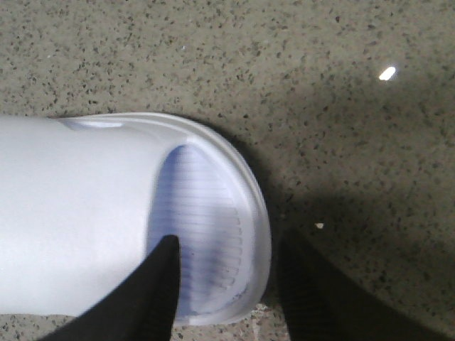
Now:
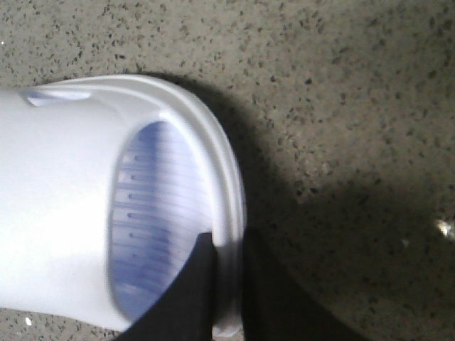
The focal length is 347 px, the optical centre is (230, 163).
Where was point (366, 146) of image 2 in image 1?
[288, 158]
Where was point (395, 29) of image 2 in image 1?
[299, 80]
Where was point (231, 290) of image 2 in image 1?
on the gripper
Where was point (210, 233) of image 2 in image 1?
moved
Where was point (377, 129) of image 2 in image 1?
[294, 146]
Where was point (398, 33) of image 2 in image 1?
[301, 83]
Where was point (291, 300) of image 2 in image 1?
on the gripper
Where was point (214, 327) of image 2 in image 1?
on the gripper
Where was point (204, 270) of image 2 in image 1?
on the gripper
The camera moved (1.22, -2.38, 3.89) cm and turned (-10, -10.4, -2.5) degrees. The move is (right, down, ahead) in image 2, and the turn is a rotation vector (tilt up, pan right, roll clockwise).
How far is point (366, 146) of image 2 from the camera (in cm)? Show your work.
Same point in image 1: (288, 158)
Lens distortion: small
Without the rotation = (288, 158) rotated by (10, 10.4, 2.5) degrees = (359, 99)
Parallax in y = 99 - 146 = -47 px
Pixels from centre = 99 - 163 = -64 px
Depth = (focal length × move down - pixels from centre × move ahead) / parallax = (347 × (-2.38) - (-64) × 3.89) / (-47) = (-825.86 - (-248.96)) / (-47) = -576.9 / (-47) = 12.3 cm
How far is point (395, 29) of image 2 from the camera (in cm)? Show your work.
Same point in image 1: (299, 80)
Lens distortion: small
Without the rotation = (299, 80) rotated by (10, 10.4, 2.5) degrees = (380, 10)
Parallax in y = 10 - 29 = -19 px
Pixels from centre = 10 - 163 = -153 px
Depth = (focal length × move down - pixels from centre × move ahead) / parallax = (347 × (-2.38) - (-153) × 3.89) / (-19) = (-825.86 - (-595.17)) / (-19) = -230.69 / (-19) = 12.1 cm
